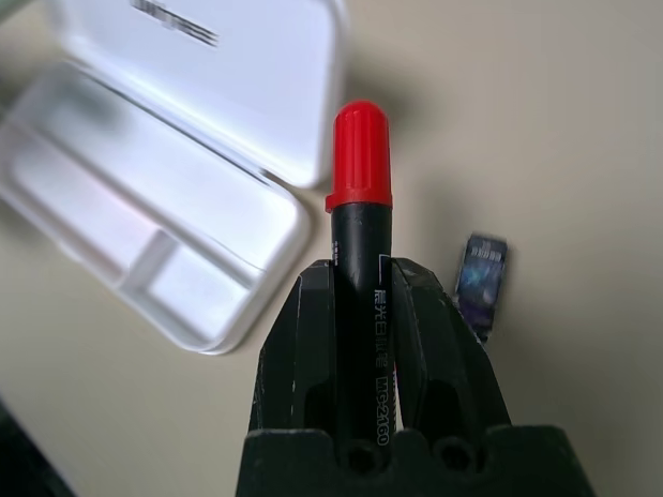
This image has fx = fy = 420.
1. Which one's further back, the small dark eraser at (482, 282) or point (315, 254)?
Point (315, 254)
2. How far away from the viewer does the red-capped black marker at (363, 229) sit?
About 4.6 inches
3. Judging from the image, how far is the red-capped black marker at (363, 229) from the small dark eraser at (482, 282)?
About 3.6 inches
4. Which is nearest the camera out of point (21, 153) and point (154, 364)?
Point (154, 364)
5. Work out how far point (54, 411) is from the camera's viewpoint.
About 8.9 inches
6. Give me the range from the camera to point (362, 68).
About 9.3 inches
